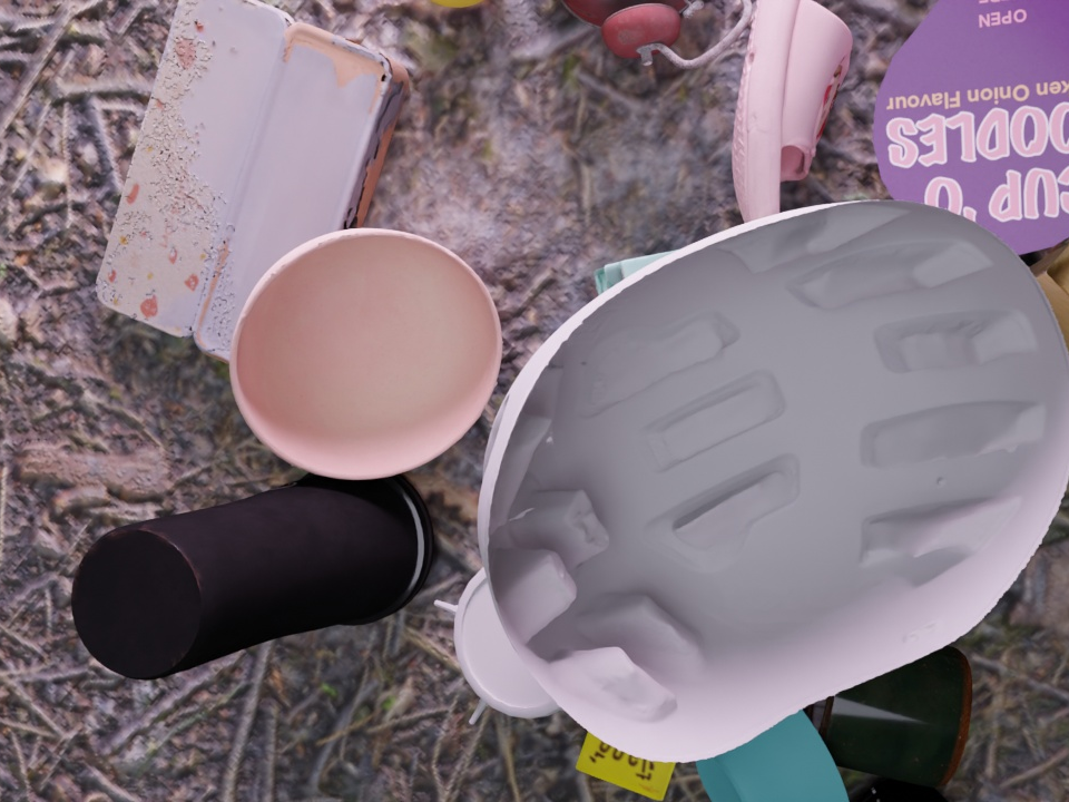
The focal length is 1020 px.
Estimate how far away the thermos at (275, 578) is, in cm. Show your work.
Edges: (74, 620), (431, 523)
Physical size parallel to the image plane ≈ 20.8 cm
Size in pixels = √((431 - 74)² + (620 - 523)²) = 370 px
Depth = focal length · physical size / size in pixels = 1020 · 20.8 / 370 = 57.3 cm
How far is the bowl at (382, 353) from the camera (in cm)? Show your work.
Edges: (229, 353), (501, 353)
Physical size parallel to the image plane ≈ 16.2 cm
Size in pixels = 501 - 229 = 272 px
Depth = focal length · physical size / size in pixels = 1020 · 16.2 / 272 = 60.8 cm
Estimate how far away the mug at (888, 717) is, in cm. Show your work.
Edges: (819, 733), (970, 667)
Physical size parallel to the image plane ≈ 9.9 cm
Size in pixels = √((970 - 819)² + (733 - 667)²) = 165 px
Depth = focal length · physical size / size in pixels = 1020 · 9.9 / 165 = 61.2 cm
